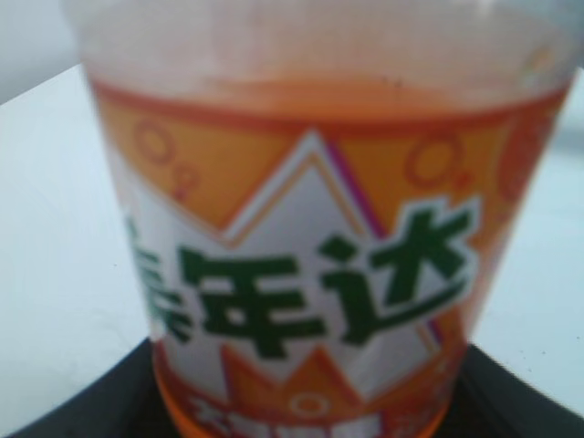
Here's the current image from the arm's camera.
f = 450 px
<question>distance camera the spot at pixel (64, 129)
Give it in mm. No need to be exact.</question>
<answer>357 mm</answer>
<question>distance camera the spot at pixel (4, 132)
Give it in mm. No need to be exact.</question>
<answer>349 mm</answer>
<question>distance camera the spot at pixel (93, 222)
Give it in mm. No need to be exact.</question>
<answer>268 mm</answer>
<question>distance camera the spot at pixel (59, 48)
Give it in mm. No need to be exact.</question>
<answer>465 mm</answer>
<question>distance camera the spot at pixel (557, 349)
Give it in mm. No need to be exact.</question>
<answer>206 mm</answer>
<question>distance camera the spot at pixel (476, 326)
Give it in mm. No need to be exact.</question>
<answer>216 mm</answer>
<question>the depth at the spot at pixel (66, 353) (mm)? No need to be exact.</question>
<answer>197 mm</answer>
